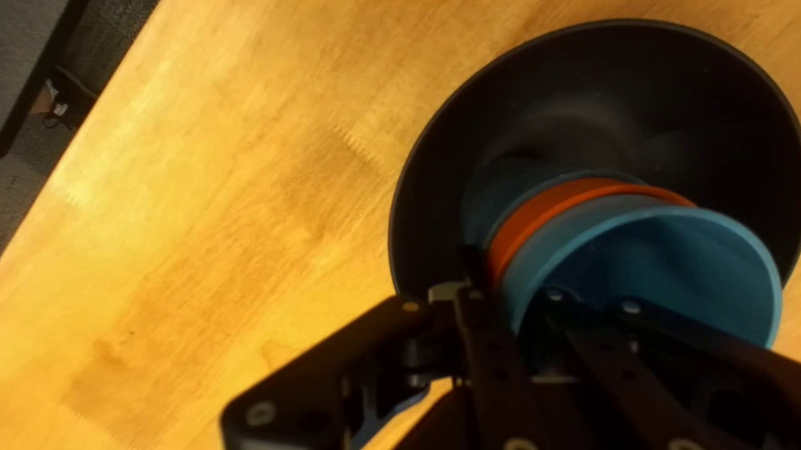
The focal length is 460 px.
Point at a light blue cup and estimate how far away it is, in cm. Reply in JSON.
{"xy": [654, 250], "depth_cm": 16.9}
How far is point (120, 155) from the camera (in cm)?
25.2
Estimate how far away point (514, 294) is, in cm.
12.9
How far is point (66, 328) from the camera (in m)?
0.291
